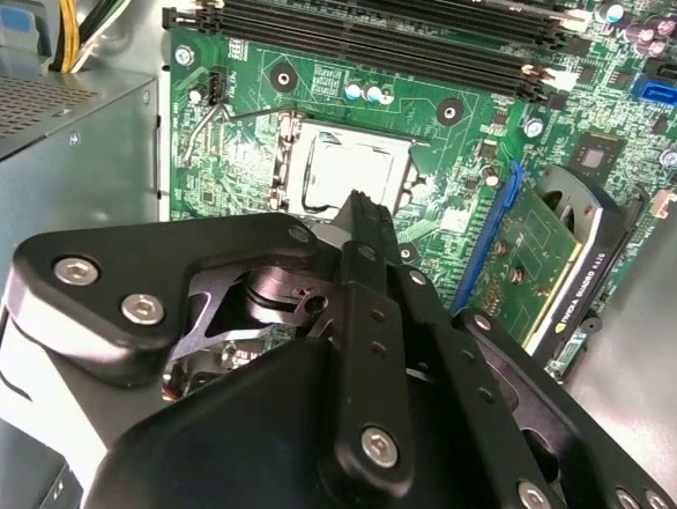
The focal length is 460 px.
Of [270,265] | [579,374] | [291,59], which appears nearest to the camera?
[270,265]

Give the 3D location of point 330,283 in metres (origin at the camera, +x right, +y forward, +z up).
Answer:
(-0.002, 0.115, -0.007)

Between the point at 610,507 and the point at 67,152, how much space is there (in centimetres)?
16.8

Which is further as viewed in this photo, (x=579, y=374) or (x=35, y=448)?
(x=579, y=374)

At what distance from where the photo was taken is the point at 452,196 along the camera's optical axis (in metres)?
0.227

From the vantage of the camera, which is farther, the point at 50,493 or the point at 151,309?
the point at 50,493

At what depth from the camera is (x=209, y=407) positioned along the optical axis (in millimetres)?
66

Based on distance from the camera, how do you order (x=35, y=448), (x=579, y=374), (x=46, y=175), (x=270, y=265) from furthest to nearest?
(x=579, y=374) → (x=35, y=448) → (x=46, y=175) → (x=270, y=265)

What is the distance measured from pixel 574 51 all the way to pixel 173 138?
17.5 centimetres

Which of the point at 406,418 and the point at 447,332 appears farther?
the point at 447,332

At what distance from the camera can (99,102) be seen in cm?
16.6

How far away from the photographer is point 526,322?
7.12 inches

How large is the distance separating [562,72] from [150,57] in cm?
17.6

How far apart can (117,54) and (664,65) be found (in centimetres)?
23.7

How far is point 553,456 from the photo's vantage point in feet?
0.319

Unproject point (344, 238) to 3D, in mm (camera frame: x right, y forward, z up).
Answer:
(2, 135, 5)

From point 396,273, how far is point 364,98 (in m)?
0.107

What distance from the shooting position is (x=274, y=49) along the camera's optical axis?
0.637 ft

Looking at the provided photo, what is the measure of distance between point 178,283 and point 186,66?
0.152 metres

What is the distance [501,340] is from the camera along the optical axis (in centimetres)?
11.7

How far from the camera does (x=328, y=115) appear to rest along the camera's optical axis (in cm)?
20.8

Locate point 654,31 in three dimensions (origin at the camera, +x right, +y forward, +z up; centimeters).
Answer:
(12.8, 18.5, 9.0)

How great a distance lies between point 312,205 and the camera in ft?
0.741
